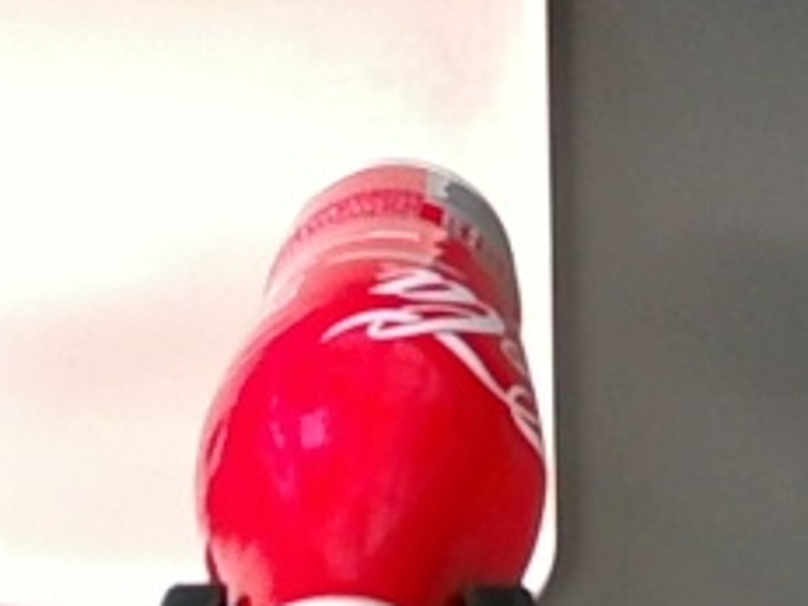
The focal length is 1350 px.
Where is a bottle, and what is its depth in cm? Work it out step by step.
Position in the image: (372, 474)
Opposite edges: (209, 561), (527, 567)
Span in the image = sqrt((527 - 209)^2 + (567 - 561)^2) = 318 px
Real span ≈ 3.7 cm
Depth = focal length * real span / span in the image = 1350 * 3.7 / 318 = 15.7 cm
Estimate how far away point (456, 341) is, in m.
0.174
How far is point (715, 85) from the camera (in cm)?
43.5
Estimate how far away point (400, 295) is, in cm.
18.2
